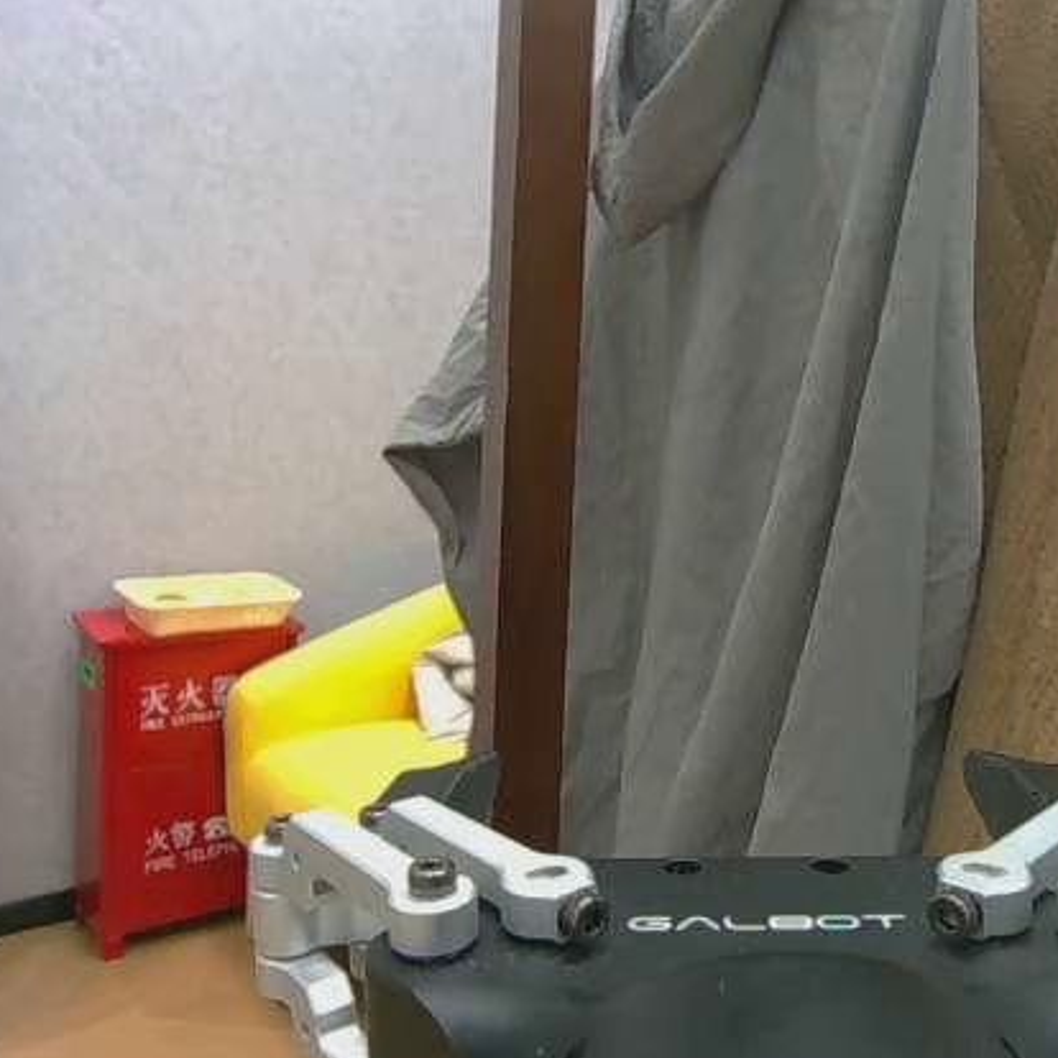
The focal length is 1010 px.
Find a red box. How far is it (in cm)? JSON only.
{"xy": [177, 767], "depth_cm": 166.6}
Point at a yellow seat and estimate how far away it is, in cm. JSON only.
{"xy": [343, 721], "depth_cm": 168.9}
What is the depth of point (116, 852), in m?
1.606
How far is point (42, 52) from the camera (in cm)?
172.0
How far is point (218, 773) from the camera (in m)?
1.707
